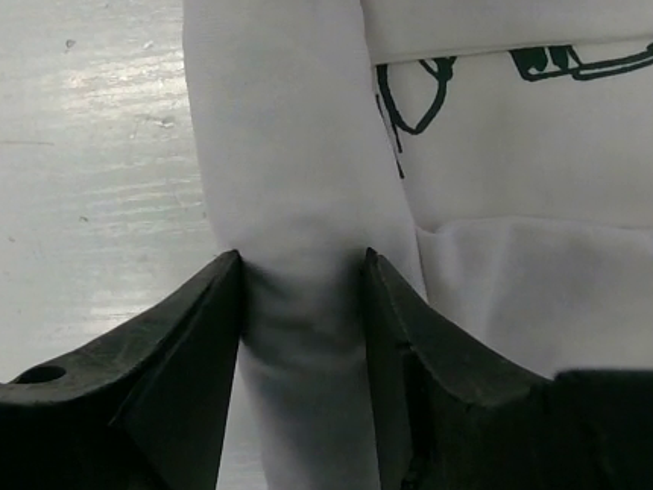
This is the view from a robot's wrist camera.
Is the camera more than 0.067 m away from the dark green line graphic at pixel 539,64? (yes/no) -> yes
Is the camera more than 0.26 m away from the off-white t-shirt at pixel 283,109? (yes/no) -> no
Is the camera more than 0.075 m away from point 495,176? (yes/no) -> yes
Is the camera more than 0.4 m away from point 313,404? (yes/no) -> no
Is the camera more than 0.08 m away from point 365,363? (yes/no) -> yes
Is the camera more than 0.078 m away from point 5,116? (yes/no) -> yes
